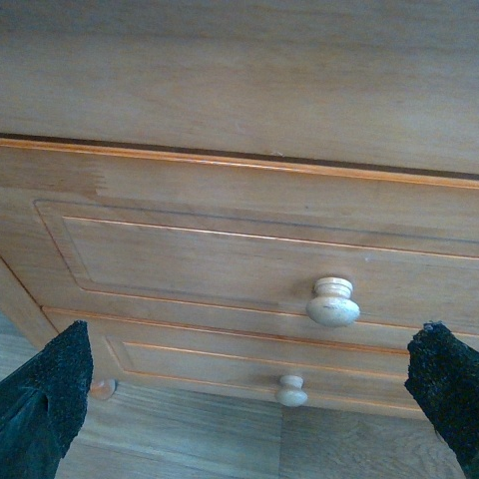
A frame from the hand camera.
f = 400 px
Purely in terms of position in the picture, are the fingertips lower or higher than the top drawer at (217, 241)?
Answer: Lower
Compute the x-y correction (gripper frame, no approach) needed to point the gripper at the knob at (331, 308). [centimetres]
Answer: Right: 5 cm, down: 5 cm
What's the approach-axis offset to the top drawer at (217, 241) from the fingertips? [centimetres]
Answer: Approximately 8 cm
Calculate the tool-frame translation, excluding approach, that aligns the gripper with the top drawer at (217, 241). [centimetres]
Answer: Left: 1 cm, down: 2 cm
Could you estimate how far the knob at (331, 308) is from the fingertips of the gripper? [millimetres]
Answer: Approximately 92 mm
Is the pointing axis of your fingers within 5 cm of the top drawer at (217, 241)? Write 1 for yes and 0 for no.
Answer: 1
